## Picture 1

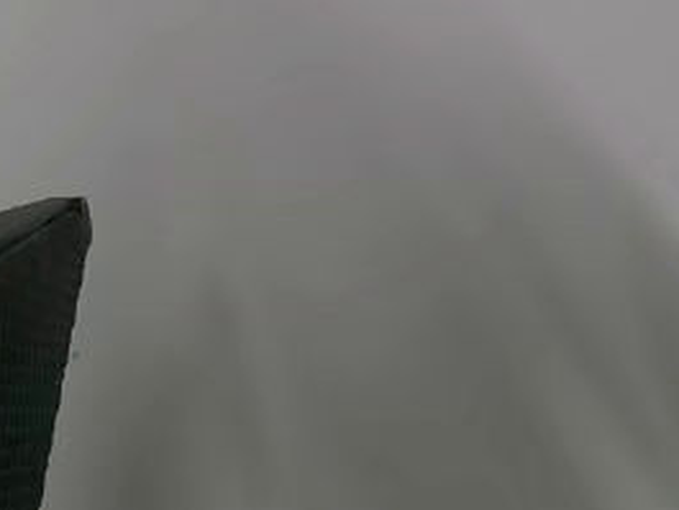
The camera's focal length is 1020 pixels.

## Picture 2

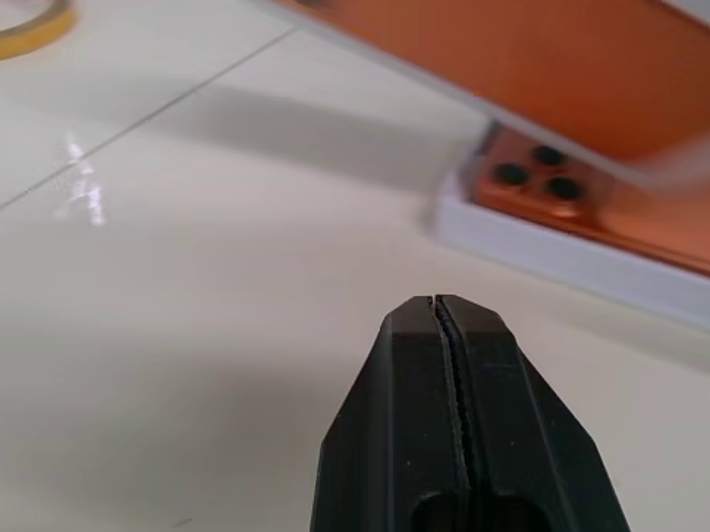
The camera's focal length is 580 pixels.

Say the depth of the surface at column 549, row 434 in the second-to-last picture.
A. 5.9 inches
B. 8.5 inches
A.
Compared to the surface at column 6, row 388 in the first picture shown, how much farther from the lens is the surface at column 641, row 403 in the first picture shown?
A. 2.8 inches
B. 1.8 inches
A.
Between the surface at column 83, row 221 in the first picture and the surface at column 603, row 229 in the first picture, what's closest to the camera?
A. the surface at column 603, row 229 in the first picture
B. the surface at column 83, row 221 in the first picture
B.
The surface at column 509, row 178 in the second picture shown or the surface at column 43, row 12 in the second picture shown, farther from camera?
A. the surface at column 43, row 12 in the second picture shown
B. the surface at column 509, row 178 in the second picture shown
A.
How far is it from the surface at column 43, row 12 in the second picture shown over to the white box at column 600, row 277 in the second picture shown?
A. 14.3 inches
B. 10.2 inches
A.
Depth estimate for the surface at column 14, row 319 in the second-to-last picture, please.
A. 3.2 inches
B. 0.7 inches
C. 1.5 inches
A.
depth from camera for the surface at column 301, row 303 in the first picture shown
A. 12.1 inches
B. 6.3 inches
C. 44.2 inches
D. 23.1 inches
B.
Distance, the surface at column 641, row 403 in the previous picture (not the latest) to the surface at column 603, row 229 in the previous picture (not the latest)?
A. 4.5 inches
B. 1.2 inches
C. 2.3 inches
B.
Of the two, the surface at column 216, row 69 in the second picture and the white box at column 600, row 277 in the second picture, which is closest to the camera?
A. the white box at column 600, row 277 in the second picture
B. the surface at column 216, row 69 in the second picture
A.
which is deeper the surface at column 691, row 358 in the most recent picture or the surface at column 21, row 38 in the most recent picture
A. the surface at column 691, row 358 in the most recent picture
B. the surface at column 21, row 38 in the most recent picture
B.
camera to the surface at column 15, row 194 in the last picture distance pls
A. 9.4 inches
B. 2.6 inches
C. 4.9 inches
A.
